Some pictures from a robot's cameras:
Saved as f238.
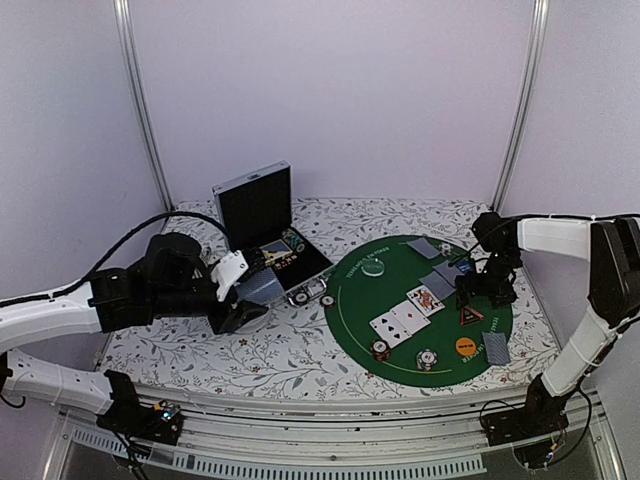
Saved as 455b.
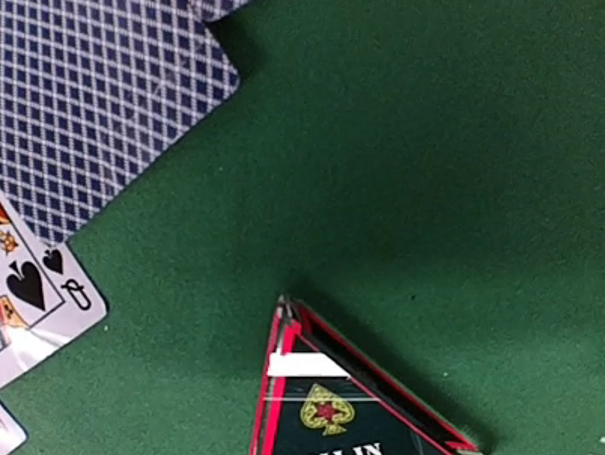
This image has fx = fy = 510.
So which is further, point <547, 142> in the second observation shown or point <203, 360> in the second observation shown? point <203, 360> in the second observation shown
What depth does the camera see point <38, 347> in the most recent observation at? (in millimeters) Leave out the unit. 124
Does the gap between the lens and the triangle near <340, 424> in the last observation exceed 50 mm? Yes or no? yes
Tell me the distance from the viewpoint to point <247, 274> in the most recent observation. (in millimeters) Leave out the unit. 109
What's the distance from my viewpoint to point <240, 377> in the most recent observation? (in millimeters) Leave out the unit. 118
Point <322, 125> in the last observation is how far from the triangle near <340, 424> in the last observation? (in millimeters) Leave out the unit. 67
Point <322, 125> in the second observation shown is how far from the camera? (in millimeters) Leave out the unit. 98
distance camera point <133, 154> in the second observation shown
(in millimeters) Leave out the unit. 103
